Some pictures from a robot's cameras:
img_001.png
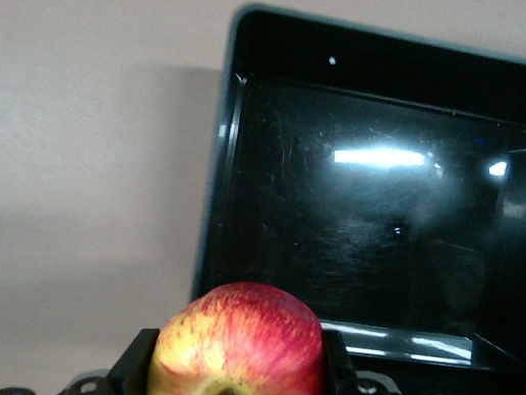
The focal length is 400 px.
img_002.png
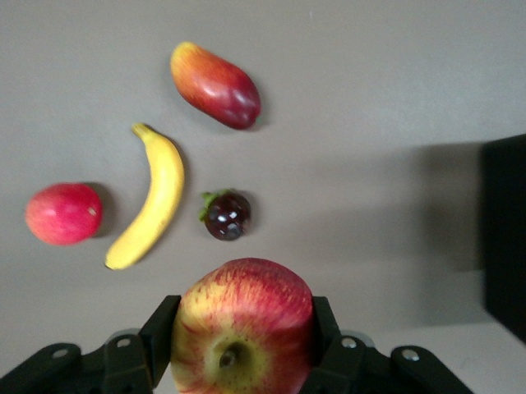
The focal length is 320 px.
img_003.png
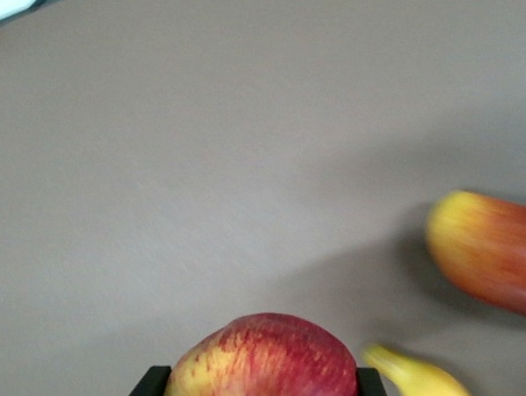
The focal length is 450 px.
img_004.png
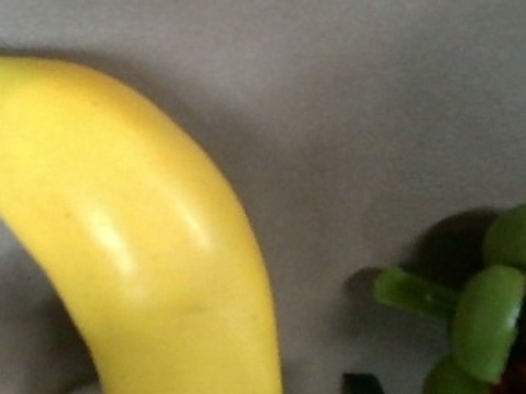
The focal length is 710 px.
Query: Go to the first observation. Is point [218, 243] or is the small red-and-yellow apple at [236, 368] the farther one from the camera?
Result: point [218, 243]
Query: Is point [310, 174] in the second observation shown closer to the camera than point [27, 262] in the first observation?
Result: no
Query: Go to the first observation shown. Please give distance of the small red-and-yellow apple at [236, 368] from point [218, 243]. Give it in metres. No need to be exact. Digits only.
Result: 0.20
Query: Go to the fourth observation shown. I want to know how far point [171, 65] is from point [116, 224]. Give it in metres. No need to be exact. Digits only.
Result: 0.04
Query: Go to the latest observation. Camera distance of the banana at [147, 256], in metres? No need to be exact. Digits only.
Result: 0.13
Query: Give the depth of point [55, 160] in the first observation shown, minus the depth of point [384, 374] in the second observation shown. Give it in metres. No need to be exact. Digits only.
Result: 0.21
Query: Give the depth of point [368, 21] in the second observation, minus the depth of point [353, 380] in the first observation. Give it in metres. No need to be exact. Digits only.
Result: 0.27
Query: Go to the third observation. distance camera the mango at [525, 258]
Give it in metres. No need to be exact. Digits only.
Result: 0.23
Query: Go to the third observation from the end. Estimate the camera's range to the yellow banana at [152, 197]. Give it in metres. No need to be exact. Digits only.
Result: 0.39
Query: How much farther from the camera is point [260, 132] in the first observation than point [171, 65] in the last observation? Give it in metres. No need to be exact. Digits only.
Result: 0.17
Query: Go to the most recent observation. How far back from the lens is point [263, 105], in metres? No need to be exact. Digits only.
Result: 0.16
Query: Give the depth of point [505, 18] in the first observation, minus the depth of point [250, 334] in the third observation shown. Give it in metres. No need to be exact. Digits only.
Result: 0.20
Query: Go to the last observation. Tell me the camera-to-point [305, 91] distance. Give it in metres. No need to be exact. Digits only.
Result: 0.16
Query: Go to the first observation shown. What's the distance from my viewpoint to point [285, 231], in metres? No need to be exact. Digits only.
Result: 0.33
